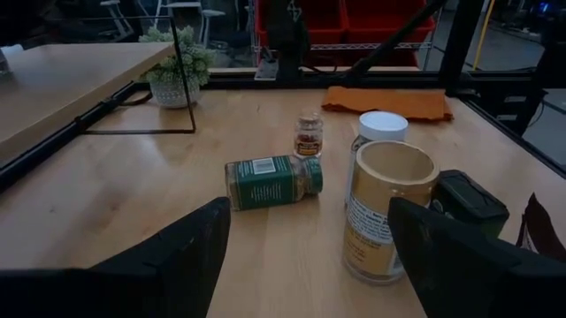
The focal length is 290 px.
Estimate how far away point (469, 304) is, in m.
0.068
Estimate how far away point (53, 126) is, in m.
0.202
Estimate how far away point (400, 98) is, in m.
0.574
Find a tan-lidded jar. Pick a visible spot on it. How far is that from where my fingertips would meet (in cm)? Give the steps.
Where the fingertips would meet: pixel (311, 211), depth ≈ 11.0 cm
Tan-lidded jar: pixel (395, 170), depth ≈ 22.6 cm
Forward = object depth - fingertip depth = 22.6 - 11.0 = 11.6 cm
Right of the fingertips ≈ 7.7 cm
Down from the fingertips ≈ -1.2 cm
Straight-line distance = √(forward² + right² + down²) = √(11.6² + 7.7² + (-1.2)²) = 14.0 cm
